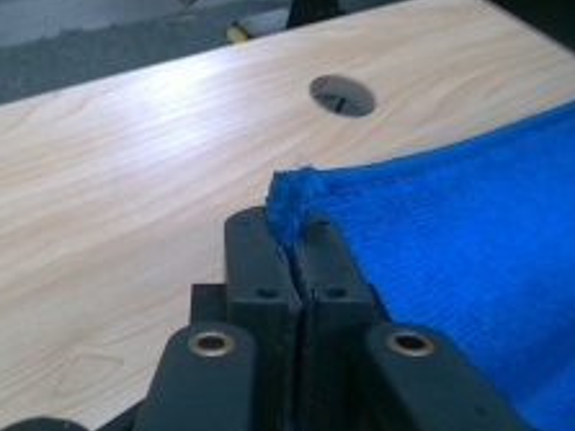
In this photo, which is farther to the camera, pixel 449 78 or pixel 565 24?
pixel 565 24

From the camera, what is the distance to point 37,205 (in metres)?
0.282

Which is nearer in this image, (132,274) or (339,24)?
(132,274)

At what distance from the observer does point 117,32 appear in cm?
142.0

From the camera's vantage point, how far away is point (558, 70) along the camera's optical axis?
19.97 inches

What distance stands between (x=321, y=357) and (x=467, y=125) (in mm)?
373

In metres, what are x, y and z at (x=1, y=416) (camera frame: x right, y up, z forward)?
(-0.114, -0.080, 0.209)

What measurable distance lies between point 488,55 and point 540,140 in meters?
0.304

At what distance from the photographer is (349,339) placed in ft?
0.264

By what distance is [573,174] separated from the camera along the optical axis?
0.229 metres

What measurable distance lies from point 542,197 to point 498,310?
0.172ft

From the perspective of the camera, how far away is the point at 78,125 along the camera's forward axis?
329 millimetres

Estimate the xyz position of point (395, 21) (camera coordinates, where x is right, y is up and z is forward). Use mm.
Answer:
(93, 169, 507)

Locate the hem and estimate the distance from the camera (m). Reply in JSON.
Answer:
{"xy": [287, 189], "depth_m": 0.109}

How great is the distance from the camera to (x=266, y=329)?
8.0 cm

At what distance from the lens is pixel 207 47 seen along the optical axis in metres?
1.465

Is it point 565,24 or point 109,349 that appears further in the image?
point 565,24

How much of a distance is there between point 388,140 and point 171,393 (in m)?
0.343
